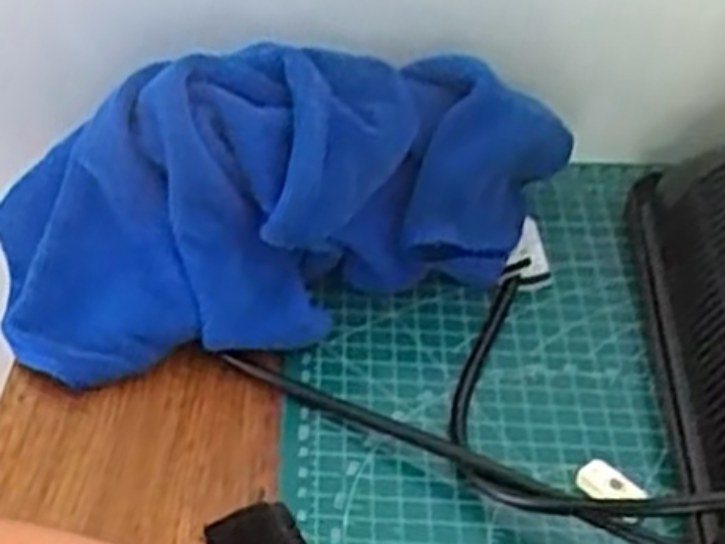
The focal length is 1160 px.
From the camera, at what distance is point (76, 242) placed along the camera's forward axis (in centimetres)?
48.0

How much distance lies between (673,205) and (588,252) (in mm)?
40

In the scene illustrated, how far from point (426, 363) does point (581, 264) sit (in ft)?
0.317

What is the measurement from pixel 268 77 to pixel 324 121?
0.093 ft

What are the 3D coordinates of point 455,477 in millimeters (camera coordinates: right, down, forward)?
(33, 73, 417)

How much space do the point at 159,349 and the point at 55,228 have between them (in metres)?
0.073

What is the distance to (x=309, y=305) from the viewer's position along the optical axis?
458 mm

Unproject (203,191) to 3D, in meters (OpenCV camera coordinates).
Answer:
(-0.062, -0.032, 0.453)

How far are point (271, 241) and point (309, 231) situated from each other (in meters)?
0.023

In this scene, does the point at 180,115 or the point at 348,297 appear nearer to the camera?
the point at 180,115

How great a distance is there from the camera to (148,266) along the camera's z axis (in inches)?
18.17

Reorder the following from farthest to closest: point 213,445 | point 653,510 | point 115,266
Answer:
point 115,266 → point 213,445 → point 653,510

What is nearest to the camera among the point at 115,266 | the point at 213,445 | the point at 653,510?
the point at 653,510

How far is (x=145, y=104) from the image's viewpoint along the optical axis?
44.8 centimetres

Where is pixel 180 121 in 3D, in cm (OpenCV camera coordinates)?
(-7.0, -5.8, 44.6)

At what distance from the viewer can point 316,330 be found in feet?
1.524

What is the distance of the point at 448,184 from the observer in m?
0.478

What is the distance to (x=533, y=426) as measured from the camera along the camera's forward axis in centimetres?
44.5

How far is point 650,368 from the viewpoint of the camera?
18.80 inches

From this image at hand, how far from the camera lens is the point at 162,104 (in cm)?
44.5

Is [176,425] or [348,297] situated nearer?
[176,425]

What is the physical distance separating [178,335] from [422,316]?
103mm

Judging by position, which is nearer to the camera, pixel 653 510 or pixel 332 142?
pixel 653 510
